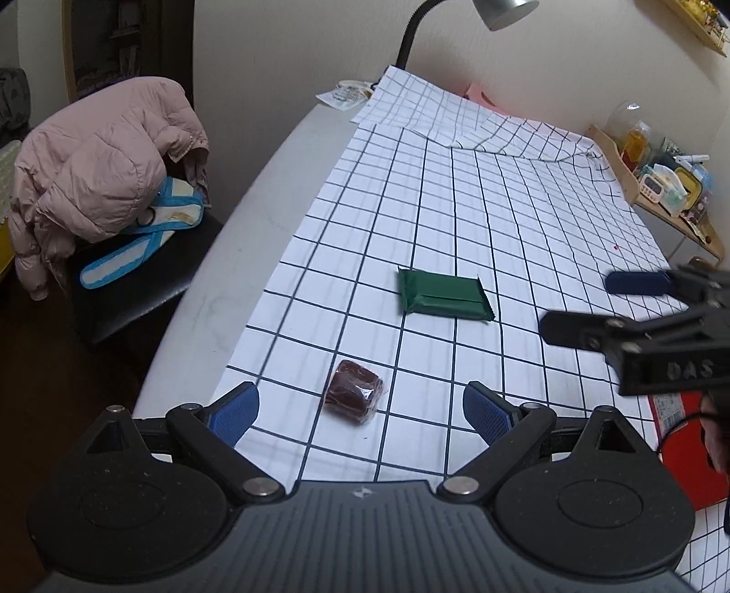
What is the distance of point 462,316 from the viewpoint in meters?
0.304

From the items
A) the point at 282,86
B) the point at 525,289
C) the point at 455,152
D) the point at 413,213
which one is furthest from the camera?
the point at 282,86

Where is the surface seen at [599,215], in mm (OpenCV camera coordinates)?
(473, -175, 544)

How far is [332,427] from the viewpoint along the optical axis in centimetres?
22.3

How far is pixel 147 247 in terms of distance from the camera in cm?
67.1

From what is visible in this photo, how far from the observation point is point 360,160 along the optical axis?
469 mm

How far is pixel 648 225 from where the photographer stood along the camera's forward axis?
2.202ft

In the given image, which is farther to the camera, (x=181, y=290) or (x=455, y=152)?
(x=181, y=290)

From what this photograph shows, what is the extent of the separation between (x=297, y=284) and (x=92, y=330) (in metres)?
0.548

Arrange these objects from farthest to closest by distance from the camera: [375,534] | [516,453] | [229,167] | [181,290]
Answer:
1. [229,167]
2. [181,290]
3. [516,453]
4. [375,534]

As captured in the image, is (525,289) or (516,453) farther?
(525,289)

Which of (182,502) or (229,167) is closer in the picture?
(182,502)

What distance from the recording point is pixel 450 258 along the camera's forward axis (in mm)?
358

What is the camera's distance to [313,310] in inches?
11.15

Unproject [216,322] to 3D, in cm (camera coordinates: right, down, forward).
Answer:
(-11.7, 1.5, 25.9)

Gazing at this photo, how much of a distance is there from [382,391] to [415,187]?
11.77 inches

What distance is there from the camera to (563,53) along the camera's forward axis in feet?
2.161

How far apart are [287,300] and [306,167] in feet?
0.764

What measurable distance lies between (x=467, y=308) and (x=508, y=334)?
5.0 cm

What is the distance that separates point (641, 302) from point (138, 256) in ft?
3.191

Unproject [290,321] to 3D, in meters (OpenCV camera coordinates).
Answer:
(-0.057, 0.014, 0.272)

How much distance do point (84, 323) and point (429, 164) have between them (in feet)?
2.395

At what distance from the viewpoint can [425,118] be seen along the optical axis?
0.638 m
